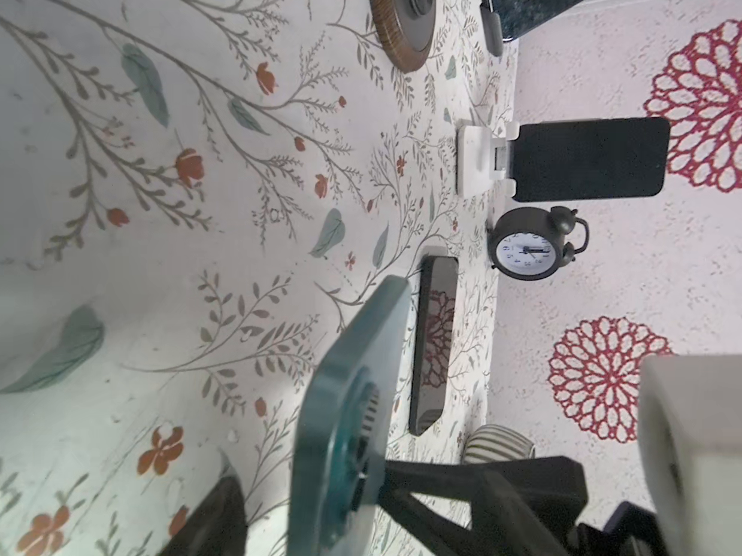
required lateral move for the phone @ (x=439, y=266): right
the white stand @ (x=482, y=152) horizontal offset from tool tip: right by 0.136 m
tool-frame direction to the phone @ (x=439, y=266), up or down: down
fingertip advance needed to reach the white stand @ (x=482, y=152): 0.383 m
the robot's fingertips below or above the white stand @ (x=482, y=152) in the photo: below
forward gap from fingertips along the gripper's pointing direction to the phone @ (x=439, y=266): 0.247 m
